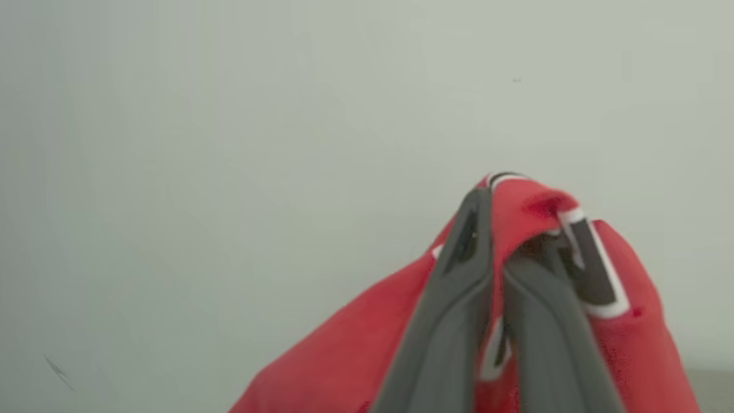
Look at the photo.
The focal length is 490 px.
The pale wall @ (473,27): more than 19 cm from the lens or not?
Yes.
The surface at (73,371): more than 30 cm from the lens or not?
Yes.
The surface at (79,68): more than 30 cm from the lens or not?
Yes.
The surface at (716,221): more than 30 cm from the lens or not?
Yes.
The surface at (3,153): more than 100 cm from the lens or not?
No.
The surface at (246,306): more than 100 cm from the lens or not?
No.
Estimate how far from the lens the surface at (41,60) is. In centimetres, please. Just the number.
54.4
